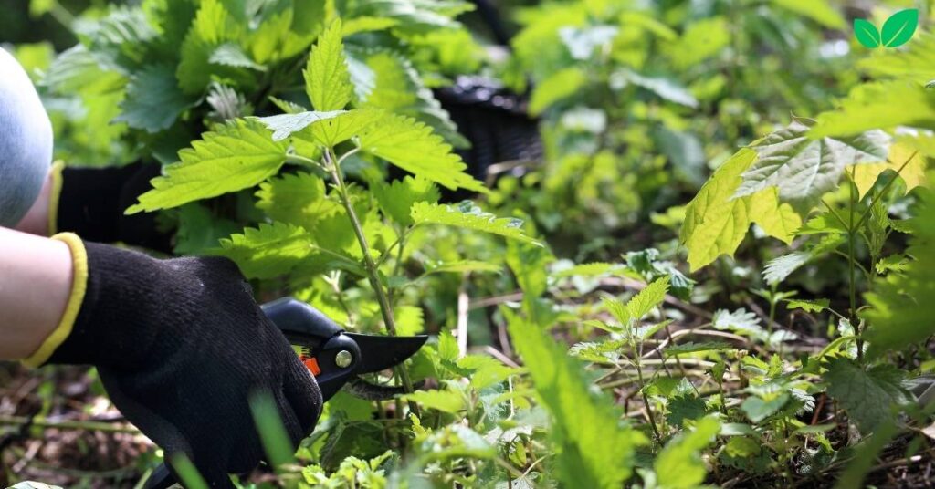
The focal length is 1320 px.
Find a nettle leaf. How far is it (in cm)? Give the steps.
Position in the image: (216, 166)
Endpoints: (126, 210), (279, 142)
Size in the image = √((279 − 126)² + (210 − 142)²) = 167 px
Actual size ≈ 9.5 cm
Distance = focal length × actual size / size in the image = 1320 × 9.5 / 167 = 75.1 cm
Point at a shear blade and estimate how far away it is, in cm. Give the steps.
Position in the image: (384, 350)
Endpoints: (360, 354), (425, 343)
Size in the image = √((425 − 360)² + (354 − 343)²) = 66 px
Actual size ≈ 3.8 cm
Distance = focal length × actual size / size in the image = 1320 × 3.8 / 66 = 76.0 cm
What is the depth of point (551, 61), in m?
1.340
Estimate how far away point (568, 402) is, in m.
0.597
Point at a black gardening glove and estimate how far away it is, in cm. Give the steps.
Position in the image: (109, 204)
Endpoints: (58, 186), (171, 234)
Size in the image = √((171 − 58)² + (234 − 186)²) = 123 px
Actual size ≈ 9.6 cm
Distance = focal length × actual size / size in the image = 1320 × 9.6 / 123 = 103.0 cm
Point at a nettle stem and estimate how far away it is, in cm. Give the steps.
Position in the image: (367, 265)
Endpoints: (328, 148), (420, 415)
Size in the image = √((420 − 328)² + (415 − 148)²) = 282 px
Actual size ≈ 16.9 cm
Distance = focal length × actual size / size in the image = 1320 × 16.9 / 282 = 79.1 cm
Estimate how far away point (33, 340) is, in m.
0.697
